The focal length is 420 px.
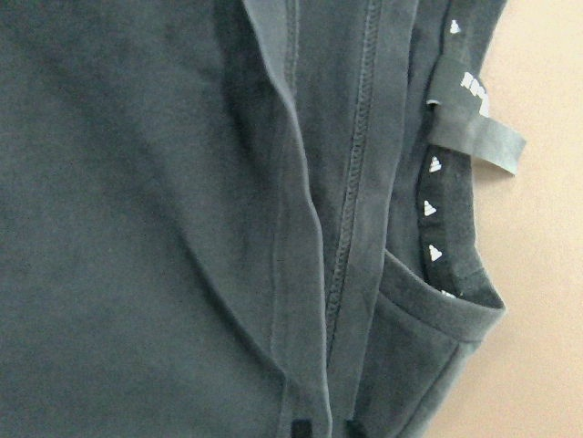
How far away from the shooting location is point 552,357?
0.643ft

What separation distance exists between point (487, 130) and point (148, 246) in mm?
145

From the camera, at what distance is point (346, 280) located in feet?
0.55

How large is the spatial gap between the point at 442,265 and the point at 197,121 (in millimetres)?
115

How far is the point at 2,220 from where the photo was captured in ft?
0.51

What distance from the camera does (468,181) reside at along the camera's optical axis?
0.569 ft

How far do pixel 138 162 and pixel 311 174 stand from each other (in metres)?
0.07

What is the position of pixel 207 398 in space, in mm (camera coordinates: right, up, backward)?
(-34, -71, -166)

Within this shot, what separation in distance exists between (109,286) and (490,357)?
0.17 meters

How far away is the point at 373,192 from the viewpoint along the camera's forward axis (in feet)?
0.55

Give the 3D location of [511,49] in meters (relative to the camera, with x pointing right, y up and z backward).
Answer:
(0.098, 0.075, -0.188)

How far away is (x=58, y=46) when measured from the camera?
0.15 m

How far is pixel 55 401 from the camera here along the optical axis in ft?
0.52

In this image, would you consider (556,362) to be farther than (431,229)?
Yes

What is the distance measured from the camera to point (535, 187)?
19.2 centimetres

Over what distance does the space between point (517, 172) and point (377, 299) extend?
88mm

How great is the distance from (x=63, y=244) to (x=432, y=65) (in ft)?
0.53

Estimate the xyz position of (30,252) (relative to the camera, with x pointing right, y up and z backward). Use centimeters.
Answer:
(-9.8, -1.3, -15.7)

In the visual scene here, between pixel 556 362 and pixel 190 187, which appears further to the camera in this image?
pixel 556 362

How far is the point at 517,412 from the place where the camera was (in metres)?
0.19
